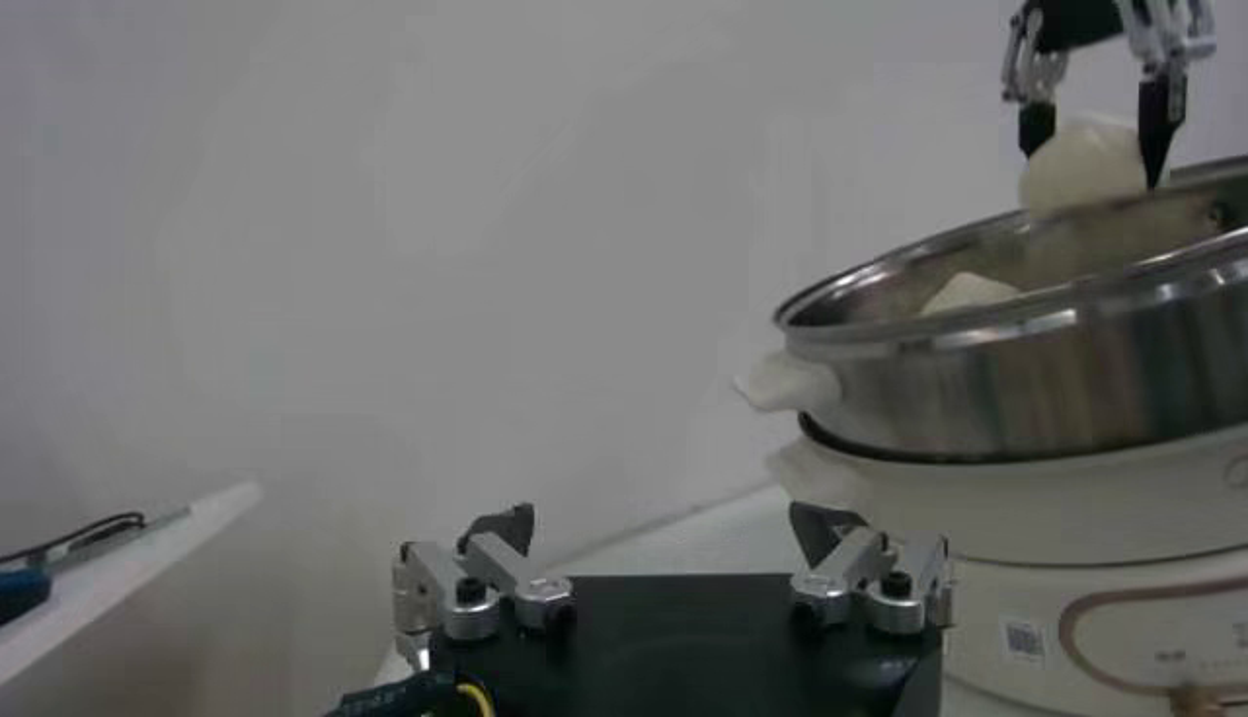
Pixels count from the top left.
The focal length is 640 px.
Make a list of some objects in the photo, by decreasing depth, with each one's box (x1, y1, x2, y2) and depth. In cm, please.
1. white electric cooker: [737, 158, 1248, 717], 25.8 cm
2. metal steamer pot: [739, 158, 1248, 462], 24.1 cm

